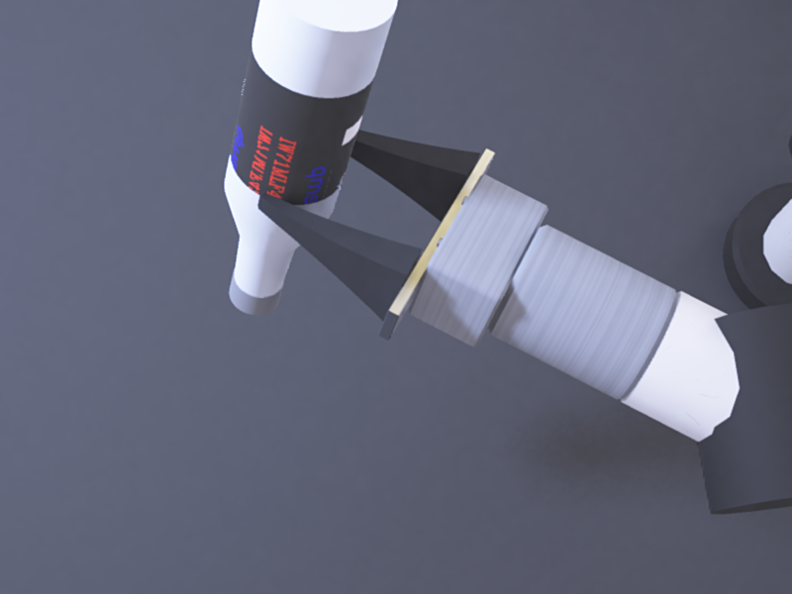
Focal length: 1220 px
the bottle seen at (297,126) depth from viewpoint: 57.2 centimetres
the spot at (764,14) depth from viewpoint: 102.4 centimetres
the spot at (473,272) depth from viewpoint: 58.9 centimetres
the spot at (786,250) depth from viewpoint: 89.2 centimetres
the spot at (341,35) depth from viewpoint: 53.0 centimetres
the spot at (270,243) depth from viewpoint: 64.7 centimetres
nearer the camera, the spot at (678,286) or the spot at (482,314): the spot at (482,314)
distance between the spot at (764,14) and the spot at (341,35): 60.9 centimetres
